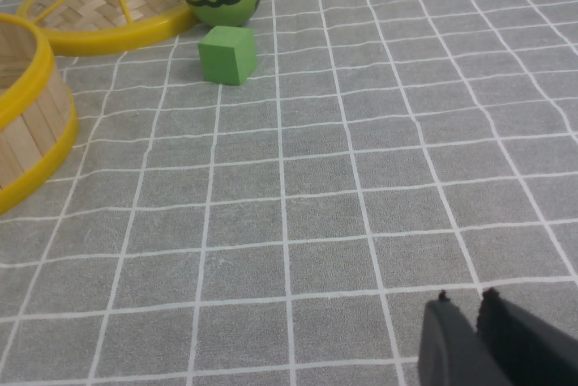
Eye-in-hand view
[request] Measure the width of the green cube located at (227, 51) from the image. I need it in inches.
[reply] 1.9 in
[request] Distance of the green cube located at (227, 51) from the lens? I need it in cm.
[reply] 42.8 cm
